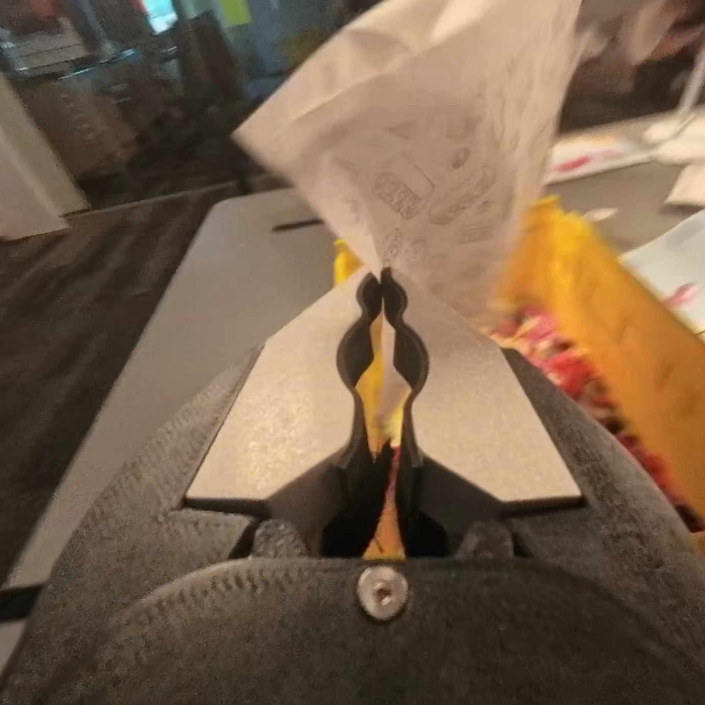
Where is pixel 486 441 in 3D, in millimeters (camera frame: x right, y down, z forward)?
(25, 16, 74)

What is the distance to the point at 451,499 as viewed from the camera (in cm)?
7.1

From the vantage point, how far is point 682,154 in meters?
0.561

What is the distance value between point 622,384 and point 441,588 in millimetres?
308

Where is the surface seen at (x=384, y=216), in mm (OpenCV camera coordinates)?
(11, -46, 132)

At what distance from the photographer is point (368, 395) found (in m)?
0.317

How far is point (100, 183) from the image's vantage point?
11.315 ft

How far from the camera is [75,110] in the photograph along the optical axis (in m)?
2.989

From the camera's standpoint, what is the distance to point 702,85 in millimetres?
1983

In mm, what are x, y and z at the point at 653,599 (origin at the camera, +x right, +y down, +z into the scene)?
(39, 32, 53)

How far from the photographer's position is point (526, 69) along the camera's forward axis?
0.478 feet

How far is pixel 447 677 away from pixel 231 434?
5.0 cm

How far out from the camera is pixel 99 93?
3269 millimetres

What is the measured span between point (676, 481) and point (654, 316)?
10.6 cm

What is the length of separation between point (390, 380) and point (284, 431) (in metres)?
0.099

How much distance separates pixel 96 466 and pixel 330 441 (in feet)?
1.264

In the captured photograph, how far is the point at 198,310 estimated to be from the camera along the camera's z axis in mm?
532

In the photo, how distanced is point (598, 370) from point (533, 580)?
32.8 cm
